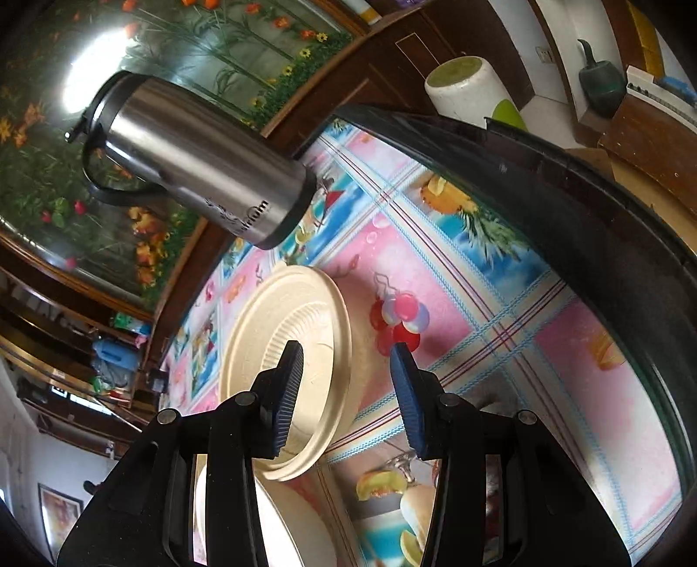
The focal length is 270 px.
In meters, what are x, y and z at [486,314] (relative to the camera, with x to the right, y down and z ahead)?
(0.077, 0.016, 0.132)

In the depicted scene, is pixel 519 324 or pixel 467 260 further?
pixel 467 260

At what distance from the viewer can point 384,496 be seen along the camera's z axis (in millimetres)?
124

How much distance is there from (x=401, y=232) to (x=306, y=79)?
1.03 meters

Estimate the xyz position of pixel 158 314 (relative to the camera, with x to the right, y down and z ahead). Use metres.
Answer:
(-1.054, 0.164, 1.247)

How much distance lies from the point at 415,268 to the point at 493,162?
9.7 cm

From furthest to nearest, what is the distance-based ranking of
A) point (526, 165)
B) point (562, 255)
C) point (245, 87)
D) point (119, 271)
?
1. point (119, 271)
2. point (245, 87)
3. point (526, 165)
4. point (562, 255)

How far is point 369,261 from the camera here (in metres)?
0.21

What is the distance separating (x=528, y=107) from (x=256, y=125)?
4.223 feet

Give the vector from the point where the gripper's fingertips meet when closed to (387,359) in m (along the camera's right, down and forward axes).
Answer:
(0.026, 0.011, 0.037)

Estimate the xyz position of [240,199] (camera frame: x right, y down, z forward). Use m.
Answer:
(-0.115, -0.095, 0.269)

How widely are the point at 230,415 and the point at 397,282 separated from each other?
0.14 m

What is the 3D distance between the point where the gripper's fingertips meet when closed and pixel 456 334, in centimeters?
6.3

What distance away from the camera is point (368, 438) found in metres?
0.15

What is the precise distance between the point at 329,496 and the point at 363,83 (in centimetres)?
121.2

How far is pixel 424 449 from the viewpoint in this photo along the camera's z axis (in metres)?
0.07

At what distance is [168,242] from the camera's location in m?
1.09

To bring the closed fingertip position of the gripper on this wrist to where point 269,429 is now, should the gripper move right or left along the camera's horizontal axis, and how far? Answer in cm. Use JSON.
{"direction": "left", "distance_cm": 2.4}

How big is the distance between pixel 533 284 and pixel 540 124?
4.165ft

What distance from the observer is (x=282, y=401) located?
81 millimetres

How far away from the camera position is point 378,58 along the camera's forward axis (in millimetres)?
802

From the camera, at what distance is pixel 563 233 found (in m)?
0.11

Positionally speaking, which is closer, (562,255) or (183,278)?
(562,255)

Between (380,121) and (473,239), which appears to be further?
(380,121)

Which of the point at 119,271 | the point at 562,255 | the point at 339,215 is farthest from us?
the point at 119,271

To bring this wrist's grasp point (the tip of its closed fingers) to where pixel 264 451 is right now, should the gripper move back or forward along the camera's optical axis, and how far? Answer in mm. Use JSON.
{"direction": "back", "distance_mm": 64}

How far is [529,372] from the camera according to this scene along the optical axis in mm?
104
